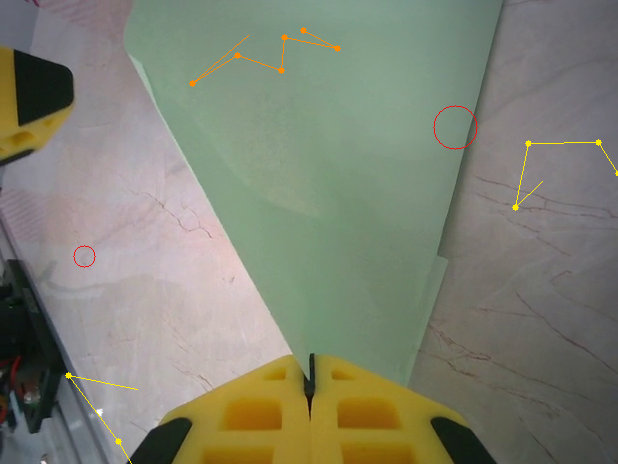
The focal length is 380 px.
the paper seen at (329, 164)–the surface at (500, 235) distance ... 2.2 inches.
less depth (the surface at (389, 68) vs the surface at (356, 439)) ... The surface at (356, 439).
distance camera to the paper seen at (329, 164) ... 4.9 inches.
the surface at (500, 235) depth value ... 3.9 inches.
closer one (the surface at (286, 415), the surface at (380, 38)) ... The surface at (286, 415).
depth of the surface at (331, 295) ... 4.5 inches.
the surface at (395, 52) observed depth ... 4.9 inches.
